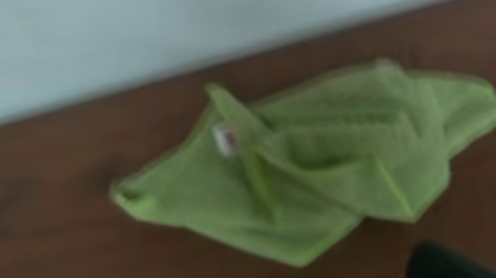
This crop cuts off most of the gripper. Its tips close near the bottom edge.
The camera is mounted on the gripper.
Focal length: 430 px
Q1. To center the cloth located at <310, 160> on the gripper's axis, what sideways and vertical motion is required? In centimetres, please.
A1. right 7.5 cm and down 7.6 cm

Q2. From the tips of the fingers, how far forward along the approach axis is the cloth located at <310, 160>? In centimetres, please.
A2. 17.4 cm

